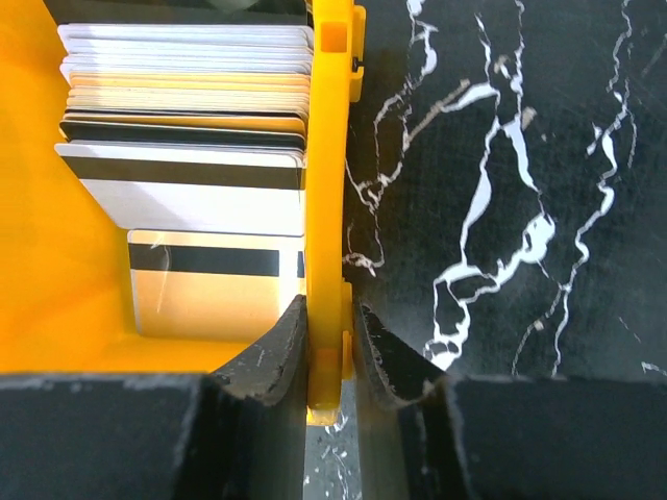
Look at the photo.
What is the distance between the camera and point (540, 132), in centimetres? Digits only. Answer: 16.0
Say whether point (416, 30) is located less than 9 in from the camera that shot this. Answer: Yes.
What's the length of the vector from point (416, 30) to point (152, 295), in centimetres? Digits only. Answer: 16.3
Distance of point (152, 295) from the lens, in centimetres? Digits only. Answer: 19.0
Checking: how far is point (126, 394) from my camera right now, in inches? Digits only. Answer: 1.3
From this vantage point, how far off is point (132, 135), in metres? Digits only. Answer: 0.141
